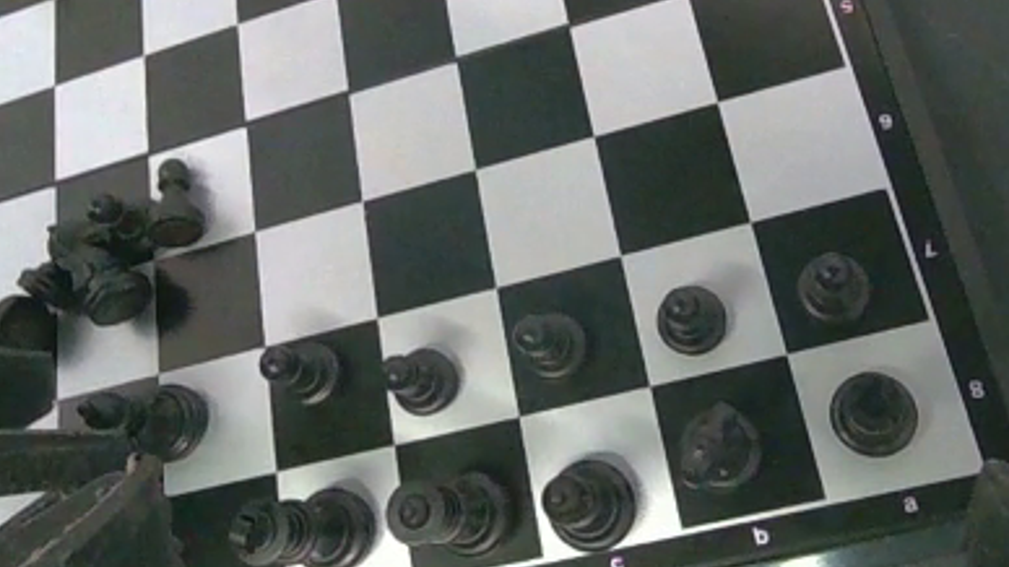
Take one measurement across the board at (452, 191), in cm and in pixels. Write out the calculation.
Actual size ≈ 23.0 cm
Endpoints: (62, 332), (887, 35)
Size in the image = √((887 - 62)² + (332 - 35)²) = 877 px
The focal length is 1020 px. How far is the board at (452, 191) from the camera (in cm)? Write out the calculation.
Distance from the camera = focal length × actual size / size in the image = 1020 × 23.0 / 877 = 26.8 cm
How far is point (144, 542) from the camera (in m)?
0.087
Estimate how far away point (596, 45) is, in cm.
26.3
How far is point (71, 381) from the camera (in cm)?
27.2
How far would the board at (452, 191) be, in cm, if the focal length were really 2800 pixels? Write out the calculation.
Distance from the camera = focal length × actual size / size in the image = 2800 × 23.0 / 877 = 73.4 cm
